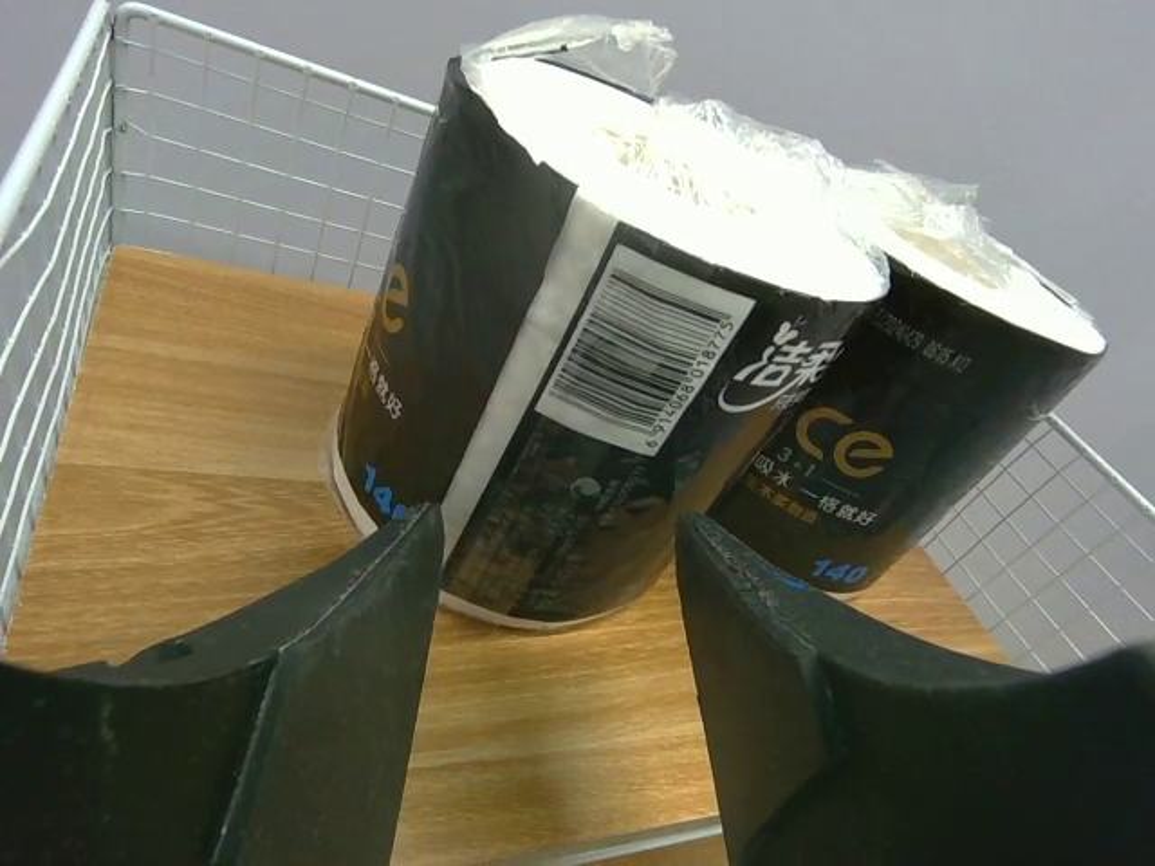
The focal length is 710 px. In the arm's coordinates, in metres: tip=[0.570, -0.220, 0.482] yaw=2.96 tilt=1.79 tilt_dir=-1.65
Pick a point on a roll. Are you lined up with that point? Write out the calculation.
Roll: pixel (607, 305)
Going straight down, the gripper lands at: (556, 525)
Offset right in the picture ≈ -0.013 m (measured in the arm's xy plane; from this camera angle, the point appears right of the landing spot)
Offset up in the picture ≈ -0.001 m
Picture right, in the arm's axes = (cos(yaw), sin(yaw)) = (cos(2.96), sin(2.96)) = (-0.984, 0.181)
Picture up, in the arm's axes = (-sin(yaw), cos(yaw)) = (-0.181, -0.984)
Move = offset right × picture right + offset up × picture up = -0.013 × (-0.984, 0.181) + (-0.001) × (-0.181, -0.984) = (0.013, -0.001) m
New position = tip + move = (0.570, -0.220) + (0.013, -0.001) = (0.583, -0.221) m
Distance to move = √(0.013² + (-0.001)²) = 0.013 m
Lined up (within 0.02 m)? 0.013 < 0.02, so yes
